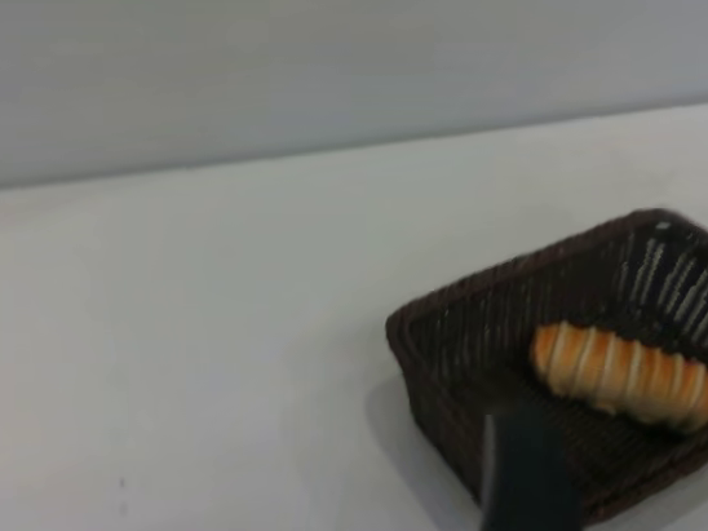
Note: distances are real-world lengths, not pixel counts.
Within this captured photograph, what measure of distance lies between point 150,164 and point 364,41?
0.827ft

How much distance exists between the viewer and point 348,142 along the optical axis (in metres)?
0.847

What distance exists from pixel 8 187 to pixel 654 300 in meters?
0.622

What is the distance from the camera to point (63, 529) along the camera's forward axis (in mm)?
550

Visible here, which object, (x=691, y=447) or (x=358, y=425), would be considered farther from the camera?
(x=358, y=425)

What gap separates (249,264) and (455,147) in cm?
28.1

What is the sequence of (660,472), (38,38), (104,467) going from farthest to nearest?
1. (38,38)
2. (104,467)
3. (660,472)

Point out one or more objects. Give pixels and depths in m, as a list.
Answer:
- basket (436,412): 0.541 m
- bread (629,376): 0.600 m

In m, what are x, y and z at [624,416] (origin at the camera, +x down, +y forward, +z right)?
(0.119, 0.624, 0.213)

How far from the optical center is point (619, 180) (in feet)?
2.778

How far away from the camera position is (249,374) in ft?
2.131

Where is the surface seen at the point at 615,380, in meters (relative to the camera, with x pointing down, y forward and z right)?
(0.088, 0.602, 0.199)

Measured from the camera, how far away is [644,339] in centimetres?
68.0

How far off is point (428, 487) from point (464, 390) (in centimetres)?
9.3

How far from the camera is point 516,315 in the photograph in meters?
0.648

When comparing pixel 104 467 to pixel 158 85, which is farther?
pixel 158 85

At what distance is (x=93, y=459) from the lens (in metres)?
0.590

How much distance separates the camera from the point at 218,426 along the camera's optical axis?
0.613m
